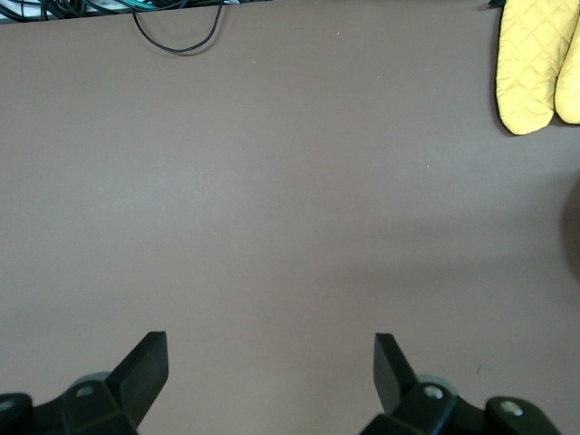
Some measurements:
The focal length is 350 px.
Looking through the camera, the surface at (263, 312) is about 24.9 in away.
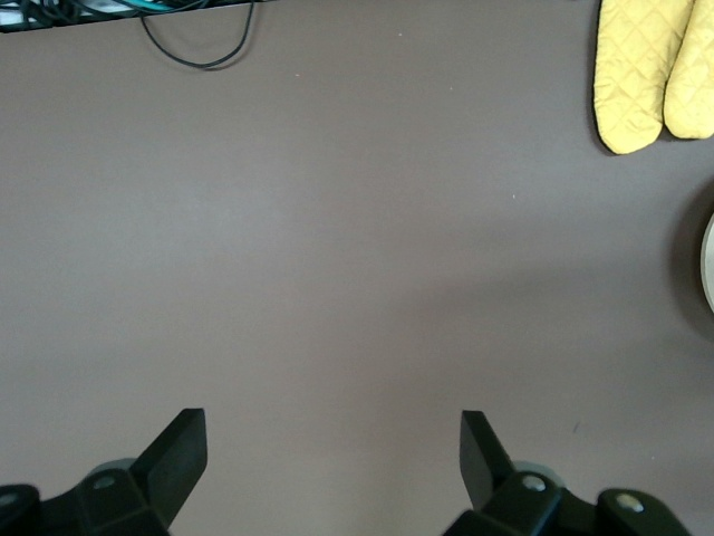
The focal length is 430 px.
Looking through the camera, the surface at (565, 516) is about 3.9 in away.
